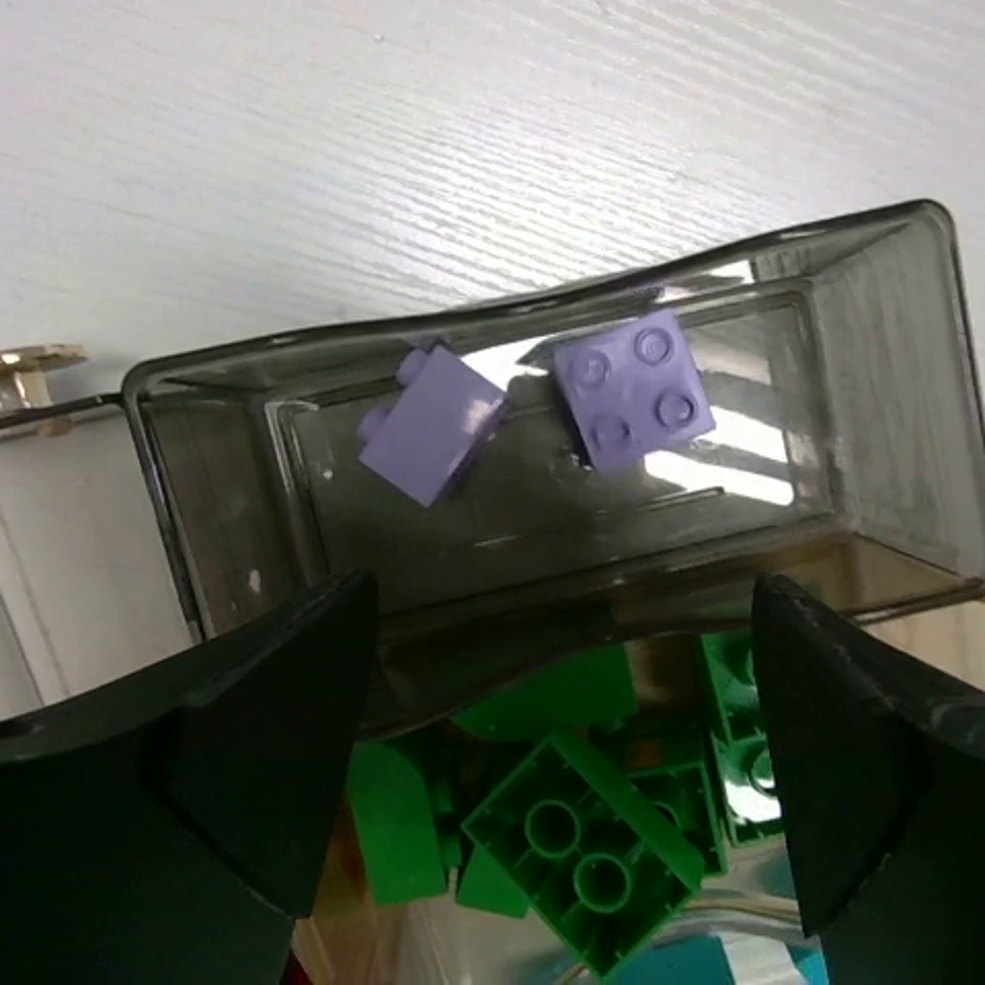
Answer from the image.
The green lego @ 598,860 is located eight centimetres from the end effector's fingertips.
